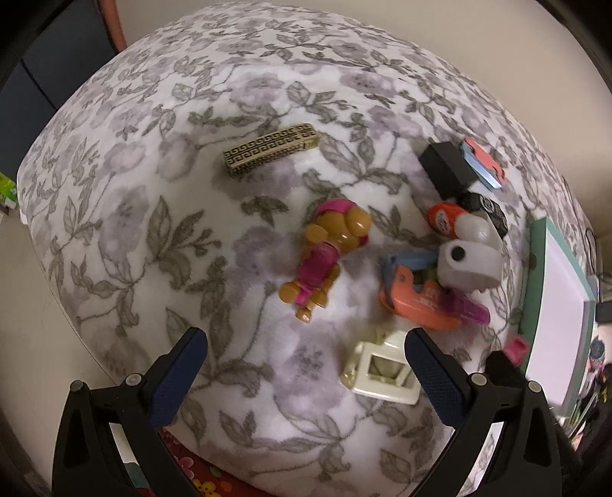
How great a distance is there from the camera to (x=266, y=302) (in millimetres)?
162

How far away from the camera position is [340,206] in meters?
0.146

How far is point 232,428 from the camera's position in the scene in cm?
13.8

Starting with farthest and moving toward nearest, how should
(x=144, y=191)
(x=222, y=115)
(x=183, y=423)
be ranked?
(x=222, y=115) > (x=144, y=191) > (x=183, y=423)

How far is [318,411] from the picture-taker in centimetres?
14.7

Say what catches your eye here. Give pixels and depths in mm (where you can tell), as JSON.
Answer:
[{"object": "leaf-print blanket", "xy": [161, 237], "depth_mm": 165}, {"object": "gold patterned bar", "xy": [271, 149], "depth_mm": 175}, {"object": "black box", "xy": [446, 168], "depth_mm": 174}, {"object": "teal-rimmed white tray", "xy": [562, 306]}, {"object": "toy pup", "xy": [329, 252], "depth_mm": 135}]

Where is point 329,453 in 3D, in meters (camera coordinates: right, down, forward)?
(0.020, 0.150, 0.139)

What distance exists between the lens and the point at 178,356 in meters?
0.078

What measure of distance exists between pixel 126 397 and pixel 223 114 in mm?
245

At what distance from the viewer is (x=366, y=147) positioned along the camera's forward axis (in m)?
0.199

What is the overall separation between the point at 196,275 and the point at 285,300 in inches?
2.90

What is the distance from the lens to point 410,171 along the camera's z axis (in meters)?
0.197

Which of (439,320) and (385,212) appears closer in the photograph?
(439,320)

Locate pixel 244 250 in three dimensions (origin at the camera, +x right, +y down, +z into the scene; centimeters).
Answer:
(-4.4, -0.9, 16.8)

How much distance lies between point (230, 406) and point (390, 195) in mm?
213

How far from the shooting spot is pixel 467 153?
0.193m

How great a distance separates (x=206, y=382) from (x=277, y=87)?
0.960 feet

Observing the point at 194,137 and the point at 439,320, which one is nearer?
the point at 439,320
